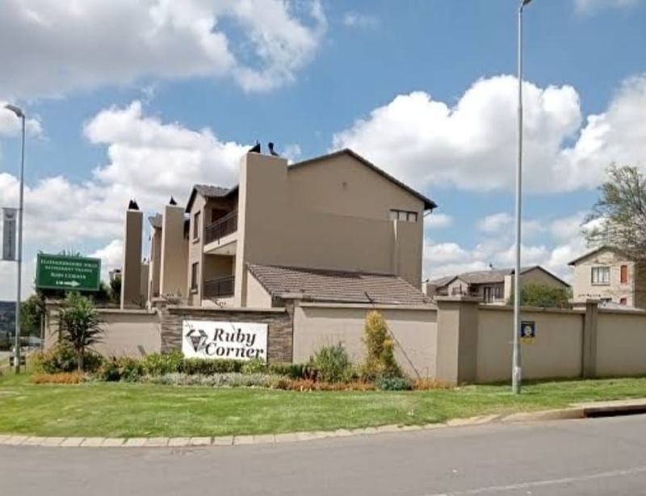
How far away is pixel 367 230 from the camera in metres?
33.0

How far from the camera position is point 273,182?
31.0 metres

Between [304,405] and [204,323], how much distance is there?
9024mm

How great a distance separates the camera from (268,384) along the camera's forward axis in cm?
1852

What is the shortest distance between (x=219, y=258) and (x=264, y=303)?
38.1ft

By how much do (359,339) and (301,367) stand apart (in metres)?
1.83

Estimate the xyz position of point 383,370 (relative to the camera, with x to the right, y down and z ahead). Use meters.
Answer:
(1.57, 3.16, 19.44)

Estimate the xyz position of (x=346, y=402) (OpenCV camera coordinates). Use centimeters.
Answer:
(44, 297, 1443)

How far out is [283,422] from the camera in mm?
12273

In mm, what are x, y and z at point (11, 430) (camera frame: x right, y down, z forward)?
(-4974, 2923, 12023)

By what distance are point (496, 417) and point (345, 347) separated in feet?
24.2

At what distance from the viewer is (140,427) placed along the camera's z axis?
11750mm

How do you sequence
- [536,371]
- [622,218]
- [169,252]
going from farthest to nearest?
[169,252]
[622,218]
[536,371]

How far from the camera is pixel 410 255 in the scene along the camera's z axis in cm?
3388

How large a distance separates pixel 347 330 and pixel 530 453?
10.9 metres

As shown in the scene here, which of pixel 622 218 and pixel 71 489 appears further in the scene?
pixel 622 218

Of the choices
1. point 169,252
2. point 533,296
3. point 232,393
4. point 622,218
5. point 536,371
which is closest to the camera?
point 232,393

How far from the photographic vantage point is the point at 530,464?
913 cm

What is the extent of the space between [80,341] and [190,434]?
11640 millimetres

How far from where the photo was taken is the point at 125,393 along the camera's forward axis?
51.9ft

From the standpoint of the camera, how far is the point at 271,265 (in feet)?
101

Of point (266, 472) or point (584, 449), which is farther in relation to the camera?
point (584, 449)

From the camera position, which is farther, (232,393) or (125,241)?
(125,241)
